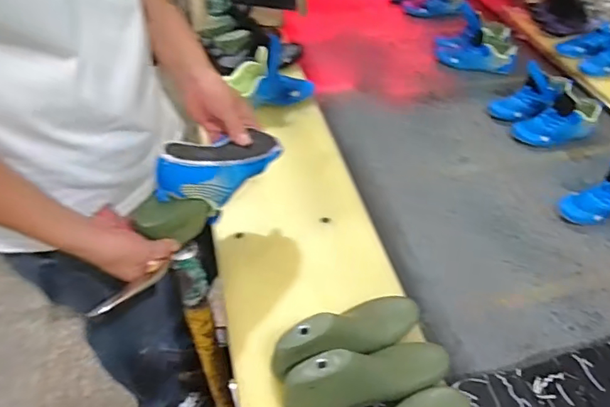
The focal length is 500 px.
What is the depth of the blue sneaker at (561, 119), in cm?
119.6
